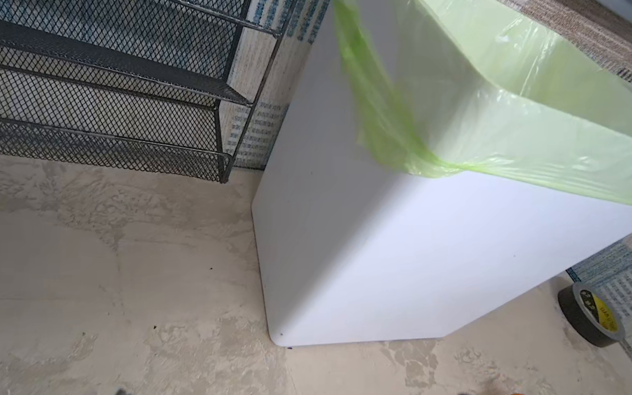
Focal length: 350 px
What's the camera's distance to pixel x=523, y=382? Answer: Approximately 0.509 meters
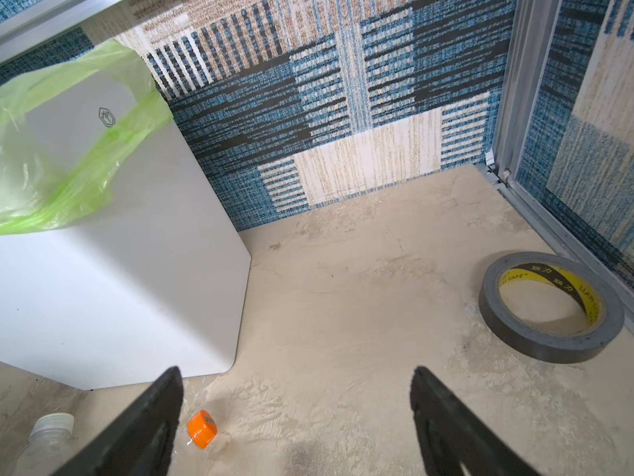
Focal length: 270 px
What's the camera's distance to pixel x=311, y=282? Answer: Approximately 0.413 meters
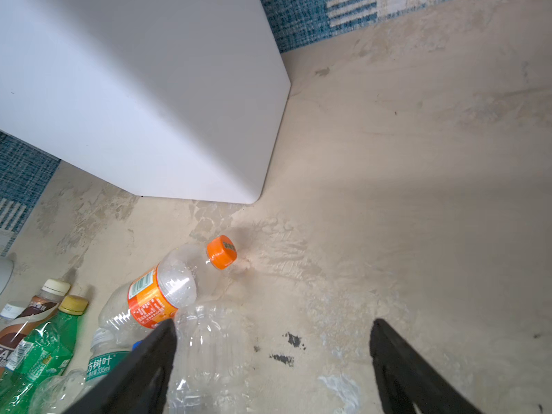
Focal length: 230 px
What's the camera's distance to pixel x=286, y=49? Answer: Approximately 0.415 meters
